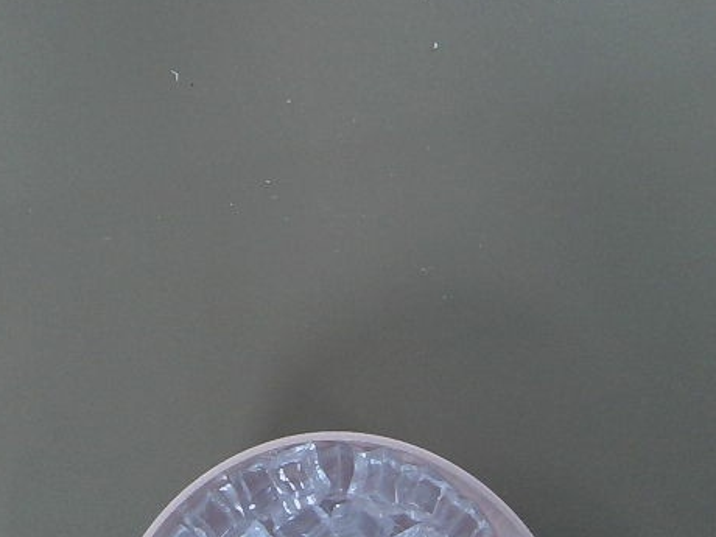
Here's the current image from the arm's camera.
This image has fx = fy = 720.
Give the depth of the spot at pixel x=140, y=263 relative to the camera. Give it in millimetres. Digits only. 407
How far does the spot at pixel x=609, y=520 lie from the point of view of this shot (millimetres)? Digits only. 403
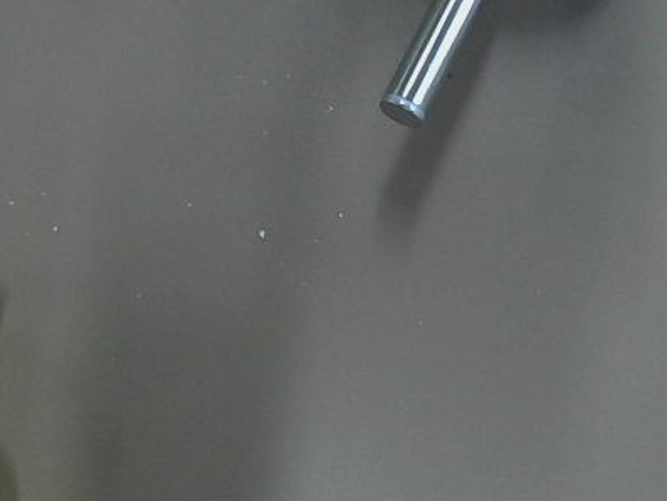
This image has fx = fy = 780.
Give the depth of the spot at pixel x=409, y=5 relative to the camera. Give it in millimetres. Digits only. 368
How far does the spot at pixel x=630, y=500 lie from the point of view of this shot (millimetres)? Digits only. 344
